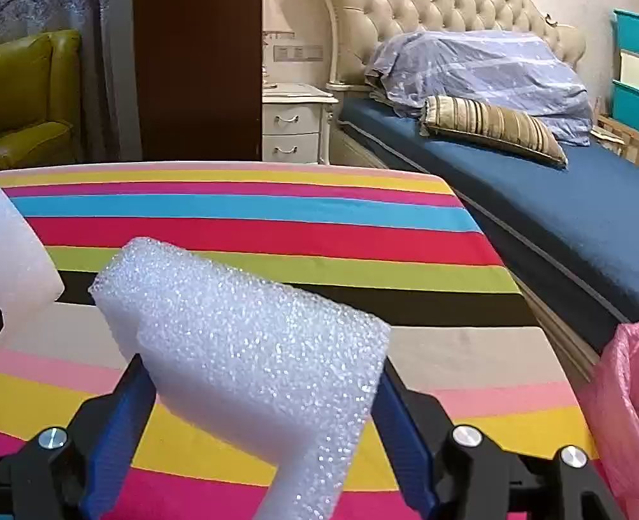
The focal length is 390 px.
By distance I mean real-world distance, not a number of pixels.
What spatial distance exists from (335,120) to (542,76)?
112.8cm

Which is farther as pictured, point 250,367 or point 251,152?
point 251,152

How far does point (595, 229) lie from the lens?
0.80m

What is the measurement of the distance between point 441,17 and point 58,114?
1993 millimetres

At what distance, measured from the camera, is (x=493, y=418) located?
22.3 cm

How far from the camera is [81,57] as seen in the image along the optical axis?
137.5cm

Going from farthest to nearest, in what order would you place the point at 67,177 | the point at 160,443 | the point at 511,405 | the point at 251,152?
the point at 251,152 > the point at 67,177 > the point at 511,405 > the point at 160,443

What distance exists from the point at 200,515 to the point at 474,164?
116.0cm

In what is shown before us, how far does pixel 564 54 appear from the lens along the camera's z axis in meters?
2.11

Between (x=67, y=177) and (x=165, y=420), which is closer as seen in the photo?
(x=165, y=420)

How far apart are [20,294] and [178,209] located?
0.999 feet

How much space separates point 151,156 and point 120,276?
786 mm

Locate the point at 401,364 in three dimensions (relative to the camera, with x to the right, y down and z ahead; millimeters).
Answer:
(58, 70, 260)

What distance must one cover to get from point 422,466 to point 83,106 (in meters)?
1.95

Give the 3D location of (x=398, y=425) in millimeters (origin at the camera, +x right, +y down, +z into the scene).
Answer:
(20, 40, 89)

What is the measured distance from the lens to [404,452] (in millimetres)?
84

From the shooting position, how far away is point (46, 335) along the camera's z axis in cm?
24.2

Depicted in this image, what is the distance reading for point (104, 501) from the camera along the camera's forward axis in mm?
62

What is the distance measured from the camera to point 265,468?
7.38 inches

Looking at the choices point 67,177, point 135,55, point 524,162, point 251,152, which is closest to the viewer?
point 67,177

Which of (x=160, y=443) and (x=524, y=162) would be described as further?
(x=524, y=162)

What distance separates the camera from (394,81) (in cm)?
159.2

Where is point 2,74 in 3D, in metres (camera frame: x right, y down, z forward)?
(-1.248, -0.776, 1.073)
